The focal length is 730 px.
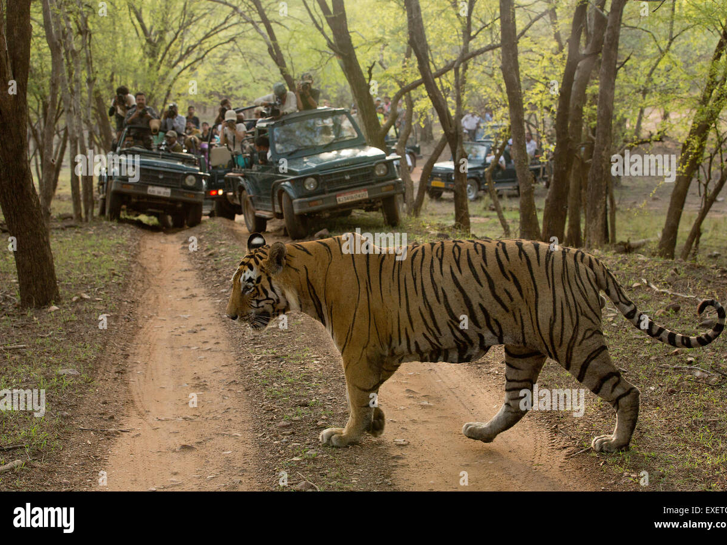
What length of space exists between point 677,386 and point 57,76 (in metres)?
13.2

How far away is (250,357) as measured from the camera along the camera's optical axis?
26.2 feet

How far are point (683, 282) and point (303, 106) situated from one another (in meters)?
9.30

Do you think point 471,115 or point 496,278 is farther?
point 471,115

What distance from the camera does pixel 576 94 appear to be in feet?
44.2

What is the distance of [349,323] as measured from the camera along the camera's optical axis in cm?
526

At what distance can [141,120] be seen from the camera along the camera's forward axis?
17486 mm

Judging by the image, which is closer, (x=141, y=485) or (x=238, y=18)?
(x=141, y=485)

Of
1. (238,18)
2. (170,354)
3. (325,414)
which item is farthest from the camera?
(238,18)

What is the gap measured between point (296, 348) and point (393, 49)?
23.9 metres

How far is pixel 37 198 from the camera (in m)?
9.38

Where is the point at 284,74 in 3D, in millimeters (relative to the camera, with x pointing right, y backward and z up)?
(-2159, -20050, 5398)

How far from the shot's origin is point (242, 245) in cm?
1436

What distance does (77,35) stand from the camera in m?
18.8

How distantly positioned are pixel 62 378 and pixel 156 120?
11.5 meters

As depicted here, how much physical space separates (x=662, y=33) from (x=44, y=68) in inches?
729

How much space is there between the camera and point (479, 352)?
17.1 ft

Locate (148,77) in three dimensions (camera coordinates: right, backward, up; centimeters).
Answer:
(-716, -2459, 650)

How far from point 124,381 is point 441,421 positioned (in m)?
3.37

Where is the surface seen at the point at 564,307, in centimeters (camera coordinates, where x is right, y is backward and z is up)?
(134, -486, -23)

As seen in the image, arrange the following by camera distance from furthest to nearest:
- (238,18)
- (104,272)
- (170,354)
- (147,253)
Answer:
(238,18)
(147,253)
(104,272)
(170,354)

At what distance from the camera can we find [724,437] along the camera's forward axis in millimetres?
5406

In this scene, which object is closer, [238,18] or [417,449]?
[417,449]
